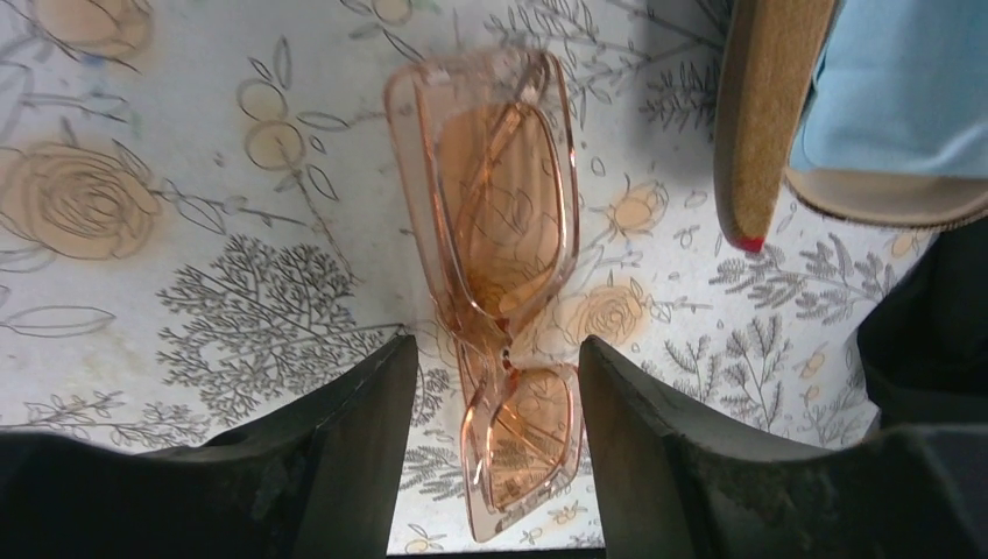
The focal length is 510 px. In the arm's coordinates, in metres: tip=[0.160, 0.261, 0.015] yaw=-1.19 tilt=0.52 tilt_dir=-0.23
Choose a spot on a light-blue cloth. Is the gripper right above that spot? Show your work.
Light-blue cloth: pixel (896, 107)
Going straight down, the gripper lands at: (492, 340)
Error right in the image ≈ 0.121 m
Error up in the image ≈ 0.063 m
Image right, in the arm's axes = (cos(yaw), sin(yaw)) = (cos(-1.19), sin(-1.19)) = (0.372, -0.928)
Image up, in the arm's axes = (-sin(yaw), cos(yaw)) = (0.928, 0.372)
Move = error right × image right + error up × image up = 0.121 × (0.372, -0.928) + 0.063 × (0.928, 0.372) = (0.103, -0.089) m
Goal = tip + move = (0.160, 0.261) + (0.103, -0.089) = (0.263, 0.172) m
Distance to move = √(0.103² + (-0.089)²) = 0.136 m
Lined up (within 0.02 m)? 0.136 ≥ 0.02, so no
